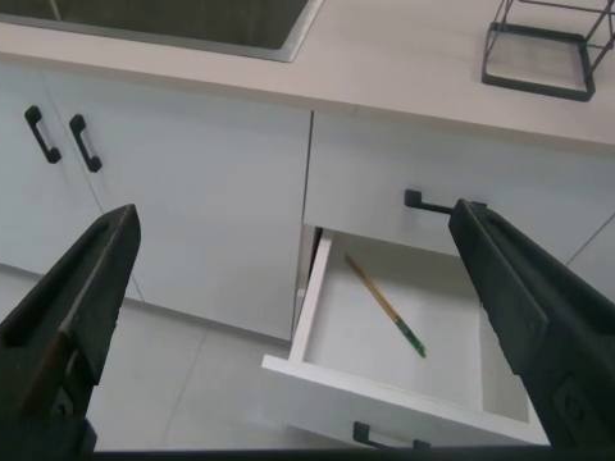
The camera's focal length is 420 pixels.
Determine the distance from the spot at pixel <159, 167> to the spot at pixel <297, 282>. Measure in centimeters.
33.8
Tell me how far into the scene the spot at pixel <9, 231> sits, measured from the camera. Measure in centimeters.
89.3
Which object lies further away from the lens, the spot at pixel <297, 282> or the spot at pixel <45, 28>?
spot at pixel <297, 282>
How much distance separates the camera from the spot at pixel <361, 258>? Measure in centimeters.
85.4
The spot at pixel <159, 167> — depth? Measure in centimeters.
63.6
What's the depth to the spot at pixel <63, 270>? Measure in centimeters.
8.9
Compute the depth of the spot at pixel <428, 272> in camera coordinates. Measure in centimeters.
84.8
